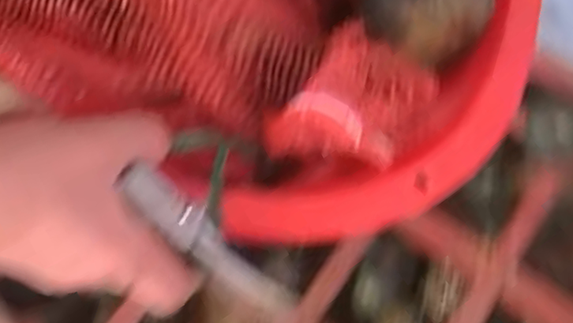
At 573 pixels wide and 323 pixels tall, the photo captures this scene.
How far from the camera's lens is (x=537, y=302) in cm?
101.8

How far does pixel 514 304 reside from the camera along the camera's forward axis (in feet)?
3.387

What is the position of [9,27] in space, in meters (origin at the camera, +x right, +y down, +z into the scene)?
(-0.156, -0.076, 0.343)

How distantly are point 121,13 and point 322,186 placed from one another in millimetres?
144

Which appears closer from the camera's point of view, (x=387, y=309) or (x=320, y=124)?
(x=320, y=124)

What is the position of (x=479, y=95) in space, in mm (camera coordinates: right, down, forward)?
(110, -37, 338)

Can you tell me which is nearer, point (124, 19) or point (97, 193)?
point (97, 193)

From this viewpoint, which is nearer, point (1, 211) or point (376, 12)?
point (1, 211)

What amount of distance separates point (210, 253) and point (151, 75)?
0.105 m

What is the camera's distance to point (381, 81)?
30.0 centimetres

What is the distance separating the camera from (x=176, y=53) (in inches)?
12.71

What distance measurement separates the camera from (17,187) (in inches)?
9.29

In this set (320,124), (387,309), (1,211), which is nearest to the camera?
(1,211)

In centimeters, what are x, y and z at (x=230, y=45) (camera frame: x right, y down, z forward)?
(-3.0, -6.3, 32.6)

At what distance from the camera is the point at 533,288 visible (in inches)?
40.62

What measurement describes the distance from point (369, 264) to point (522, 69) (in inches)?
28.07

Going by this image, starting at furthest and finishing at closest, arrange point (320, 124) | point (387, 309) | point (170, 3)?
1. point (387, 309)
2. point (170, 3)
3. point (320, 124)

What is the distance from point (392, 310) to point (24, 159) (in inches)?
32.86

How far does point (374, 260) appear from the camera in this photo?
1.025 meters

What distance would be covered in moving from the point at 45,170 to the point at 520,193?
3.299ft

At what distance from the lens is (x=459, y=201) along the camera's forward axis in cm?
106.7

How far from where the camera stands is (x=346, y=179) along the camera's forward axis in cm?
32.5

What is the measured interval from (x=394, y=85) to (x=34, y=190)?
0.566ft
